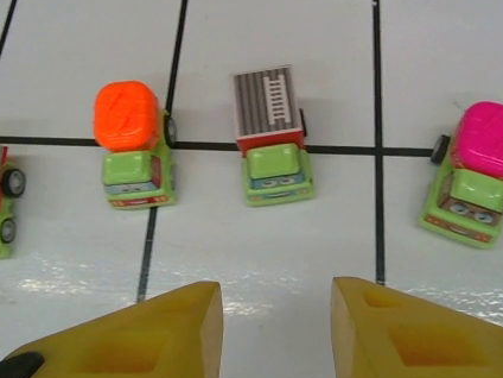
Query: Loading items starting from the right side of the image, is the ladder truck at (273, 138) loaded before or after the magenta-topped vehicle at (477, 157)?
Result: After
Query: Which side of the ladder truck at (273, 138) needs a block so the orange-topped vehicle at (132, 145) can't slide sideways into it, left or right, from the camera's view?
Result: Left
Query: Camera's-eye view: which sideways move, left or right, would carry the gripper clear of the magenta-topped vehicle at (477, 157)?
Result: Left
